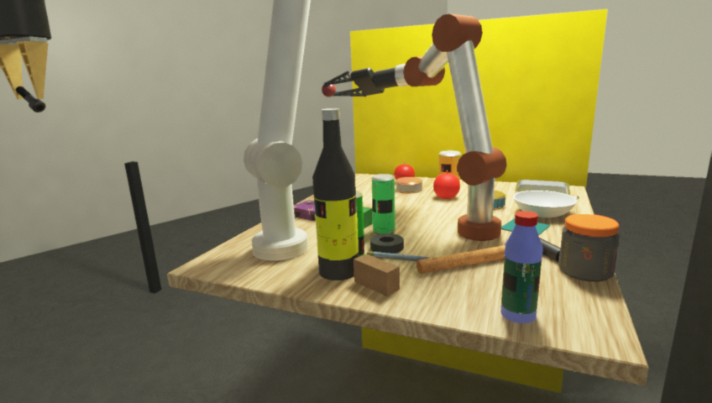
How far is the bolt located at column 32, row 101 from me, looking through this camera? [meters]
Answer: 0.614
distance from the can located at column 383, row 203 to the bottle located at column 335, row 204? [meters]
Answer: 0.245
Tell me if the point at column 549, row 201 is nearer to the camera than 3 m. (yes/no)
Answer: Yes
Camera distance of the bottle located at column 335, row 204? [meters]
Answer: 0.716
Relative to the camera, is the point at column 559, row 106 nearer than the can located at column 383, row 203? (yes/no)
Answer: No
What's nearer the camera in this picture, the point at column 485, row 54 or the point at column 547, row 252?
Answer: point at column 547, row 252
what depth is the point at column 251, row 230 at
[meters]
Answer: 1.030
